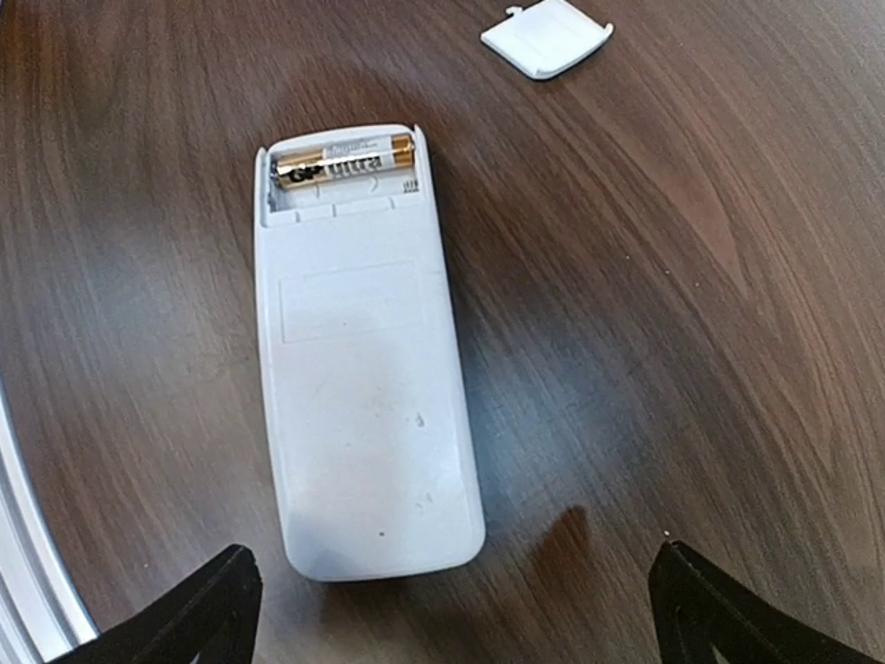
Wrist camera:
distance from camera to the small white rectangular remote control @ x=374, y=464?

About 11.3 cm.

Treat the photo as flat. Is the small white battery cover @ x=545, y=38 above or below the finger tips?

Above.

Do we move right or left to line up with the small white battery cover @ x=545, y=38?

Right.

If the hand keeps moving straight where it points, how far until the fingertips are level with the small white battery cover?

About 13.6 cm.

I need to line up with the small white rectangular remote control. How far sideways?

2.1 cm to the left.

